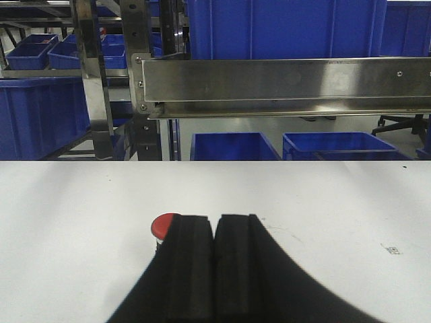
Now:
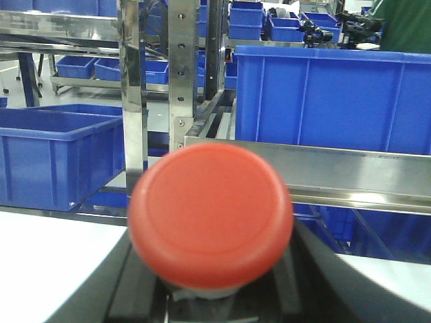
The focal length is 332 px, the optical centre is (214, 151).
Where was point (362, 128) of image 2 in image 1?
[308, 37]
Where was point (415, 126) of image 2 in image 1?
[354, 31]
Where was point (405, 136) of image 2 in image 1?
[346, 42]
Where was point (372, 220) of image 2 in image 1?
[333, 158]
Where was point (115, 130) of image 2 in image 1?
[74, 87]
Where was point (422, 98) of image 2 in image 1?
[358, 3]
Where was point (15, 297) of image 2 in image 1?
out of view
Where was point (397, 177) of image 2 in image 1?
[343, 82]
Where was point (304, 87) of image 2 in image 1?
[250, 1]
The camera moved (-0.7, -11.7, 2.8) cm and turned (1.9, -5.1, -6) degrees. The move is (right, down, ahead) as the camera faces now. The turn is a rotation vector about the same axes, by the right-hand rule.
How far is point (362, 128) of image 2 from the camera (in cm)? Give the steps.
Match in image 1: (308, 37)
Lens distortion: small
Corrected for the turn = (308, 37) rotated by (-1.9, 5.1, 6) degrees = (351, 58)
Parallax in y = 58 − 128 = -70 px
Pixels from centre = 58 − 151 = -93 px
Depth = (focal length × move down − pixels from centre × move ahead) ÷ parallax = (332 × (-11.7) − (-93) × 2.8) ÷ (-70) = (-3884.4 − (-260.4)) ÷ (-70) = -3624 ÷ (-70) = 51.8 cm
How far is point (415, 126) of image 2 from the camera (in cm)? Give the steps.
Match in image 1: (354, 31)
Lens distortion: small
Corrected for the turn = (354, 31) rotated by (-1.9, 5.1, 6) degrees = (400, 56)
Parallax in y = 56 − 126 = -70 px
Pixels from centre = 56 − 151 = -95 px
Depth = (focal length × move down − pixels from centre × move ahead) ÷ parallax = (332 × (-11.7) − (-95) × 2.8) ÷ (-70) = (-3884.4 − (-266)) ÷ (-70) = -3618.4 ÷ (-70) = 51.7 cm
